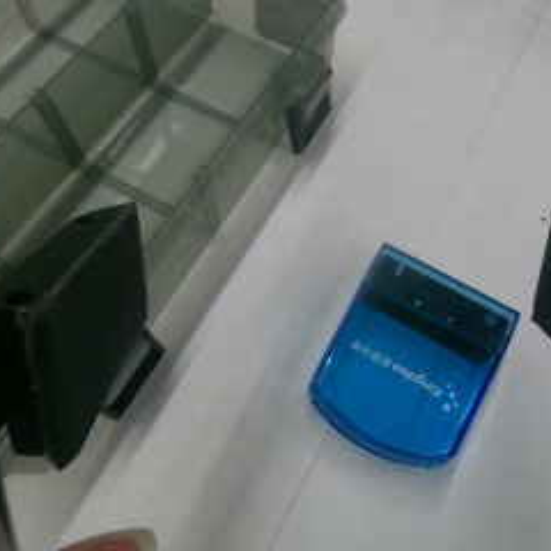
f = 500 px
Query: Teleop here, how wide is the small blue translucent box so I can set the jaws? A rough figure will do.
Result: 5 centimetres
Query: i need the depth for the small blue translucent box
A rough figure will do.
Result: 15 centimetres
